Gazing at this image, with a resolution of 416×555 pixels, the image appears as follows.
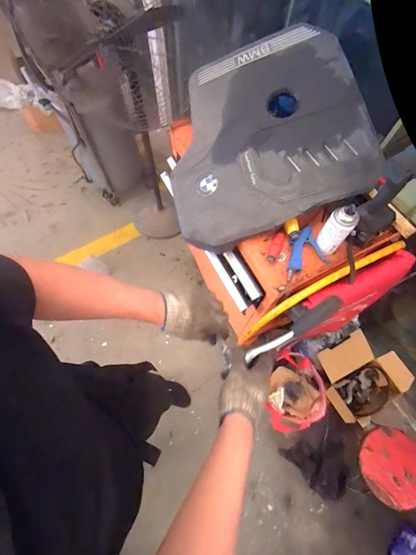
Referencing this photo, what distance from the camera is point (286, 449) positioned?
4.704 ft

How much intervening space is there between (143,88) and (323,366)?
6.300ft

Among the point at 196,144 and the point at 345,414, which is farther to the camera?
the point at 345,414

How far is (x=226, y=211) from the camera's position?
738 mm

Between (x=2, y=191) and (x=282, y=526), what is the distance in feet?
9.811

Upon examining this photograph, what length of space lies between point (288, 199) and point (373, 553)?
1756mm

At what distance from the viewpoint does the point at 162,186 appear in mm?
2110

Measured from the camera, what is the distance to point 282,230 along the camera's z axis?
744 millimetres

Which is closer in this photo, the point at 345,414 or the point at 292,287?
the point at 292,287

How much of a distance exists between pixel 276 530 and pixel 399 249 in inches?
58.77

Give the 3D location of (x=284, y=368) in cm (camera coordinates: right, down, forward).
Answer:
(34.1, 40.5, 116.3)

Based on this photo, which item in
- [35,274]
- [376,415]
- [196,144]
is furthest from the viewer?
[376,415]

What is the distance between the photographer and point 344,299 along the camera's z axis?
69.4 centimetres

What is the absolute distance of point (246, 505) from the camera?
1328 mm

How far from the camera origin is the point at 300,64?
2.364 feet

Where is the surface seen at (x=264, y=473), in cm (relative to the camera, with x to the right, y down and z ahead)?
(30.3, 105.3, 140.2)

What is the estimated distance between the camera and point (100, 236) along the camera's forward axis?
6.801 feet

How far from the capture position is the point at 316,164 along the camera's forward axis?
27.03 inches

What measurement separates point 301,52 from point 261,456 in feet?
5.691

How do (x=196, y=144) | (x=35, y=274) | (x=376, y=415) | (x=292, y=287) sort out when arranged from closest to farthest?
(x=35, y=274) < (x=292, y=287) < (x=196, y=144) < (x=376, y=415)

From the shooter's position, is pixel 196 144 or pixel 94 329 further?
pixel 94 329

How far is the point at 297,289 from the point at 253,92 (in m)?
0.561

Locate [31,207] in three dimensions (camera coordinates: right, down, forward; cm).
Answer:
(-145.8, -57.7, 216.4)
